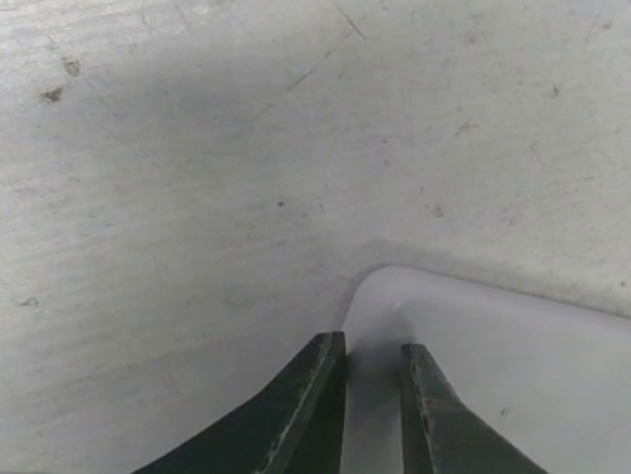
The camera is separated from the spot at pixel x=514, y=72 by 163mm.
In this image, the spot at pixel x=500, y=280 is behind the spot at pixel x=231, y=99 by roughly 24mm.
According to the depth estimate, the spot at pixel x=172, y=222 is 151mm from the camera.
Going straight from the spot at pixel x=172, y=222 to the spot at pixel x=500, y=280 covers 79mm.
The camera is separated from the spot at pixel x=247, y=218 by 155mm.
